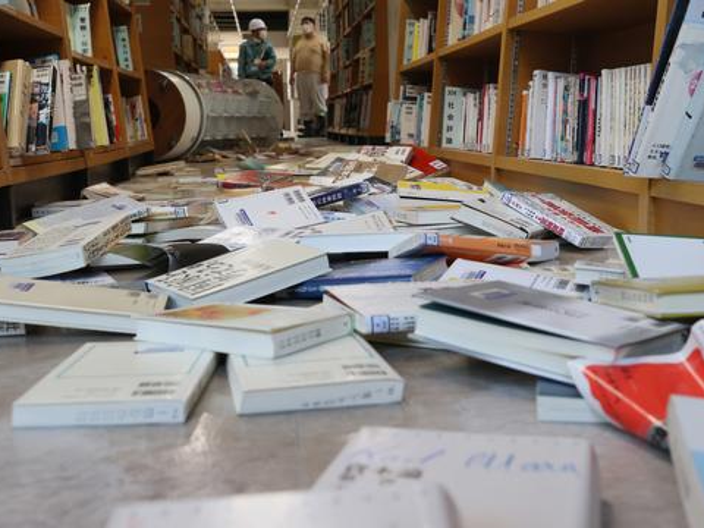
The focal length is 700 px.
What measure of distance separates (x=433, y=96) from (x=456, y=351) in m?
2.99

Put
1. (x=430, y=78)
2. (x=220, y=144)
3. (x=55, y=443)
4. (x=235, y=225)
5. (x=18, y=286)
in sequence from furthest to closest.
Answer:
(x=220, y=144)
(x=430, y=78)
(x=235, y=225)
(x=18, y=286)
(x=55, y=443)

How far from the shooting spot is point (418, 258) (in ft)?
4.19

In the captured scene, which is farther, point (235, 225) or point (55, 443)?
point (235, 225)

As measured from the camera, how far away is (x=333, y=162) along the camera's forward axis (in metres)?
3.15

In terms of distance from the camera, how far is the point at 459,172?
3.25m

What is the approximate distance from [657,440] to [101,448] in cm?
49

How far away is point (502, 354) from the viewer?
2.46 feet

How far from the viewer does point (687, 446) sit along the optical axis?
0.50m

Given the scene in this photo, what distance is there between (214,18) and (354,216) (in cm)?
1733

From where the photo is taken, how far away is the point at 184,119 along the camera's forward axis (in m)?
4.75

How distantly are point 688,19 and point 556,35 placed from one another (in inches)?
49.1

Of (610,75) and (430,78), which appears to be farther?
(430,78)

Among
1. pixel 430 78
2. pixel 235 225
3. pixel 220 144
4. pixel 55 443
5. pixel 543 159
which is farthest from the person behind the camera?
pixel 220 144

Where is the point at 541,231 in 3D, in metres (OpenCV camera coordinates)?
(0.43, -0.07, 1.57)

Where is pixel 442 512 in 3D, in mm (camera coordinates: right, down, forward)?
(44, 122, 344)

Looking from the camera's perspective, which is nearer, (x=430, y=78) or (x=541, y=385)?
(x=541, y=385)

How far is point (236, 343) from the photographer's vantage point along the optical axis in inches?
31.6

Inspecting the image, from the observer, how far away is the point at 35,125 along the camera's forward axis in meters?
2.11

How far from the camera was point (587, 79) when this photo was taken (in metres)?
1.98

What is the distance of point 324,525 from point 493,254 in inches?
39.3

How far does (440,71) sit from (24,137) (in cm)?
213

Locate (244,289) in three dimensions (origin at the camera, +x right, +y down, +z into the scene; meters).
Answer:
(-0.16, 0.04, 1.04)
